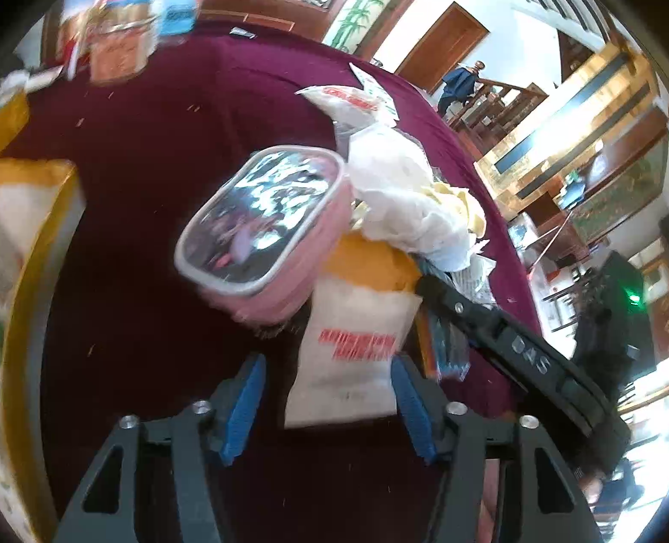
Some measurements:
**Question:** Work out how far the maroon tablecloth seen at (140, 163) is from the camera's viewpoint.
**Answer:** 144 millimetres

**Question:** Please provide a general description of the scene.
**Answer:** A robotic gripper with blue-tipped fingers is positioned over a table covered with a dark cloth, on which a pink container, a white packet with printed lettering, crumpled white material and other items are placed. In the background, there is an indoor space with a wooden door, a staircase and a person standing near the railing.

**Question:** What depth would a depth sensor at the camera report for the spot at pixel (217, 235)?
**Answer:** 122 millimetres

**Question:** Depth of the spot at pixel (533, 247) from the viewer?
**Answer:** 2183 millimetres

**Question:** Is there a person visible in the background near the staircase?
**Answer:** Yes, there is.

**Question:** distance camera the spot at pixel (362, 163)
**Answer:** 219 millimetres

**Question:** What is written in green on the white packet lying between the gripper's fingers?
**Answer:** The lettering is red, not green.

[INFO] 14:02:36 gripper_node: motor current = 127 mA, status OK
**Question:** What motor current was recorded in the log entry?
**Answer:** The recorded motor current was 127 mA.

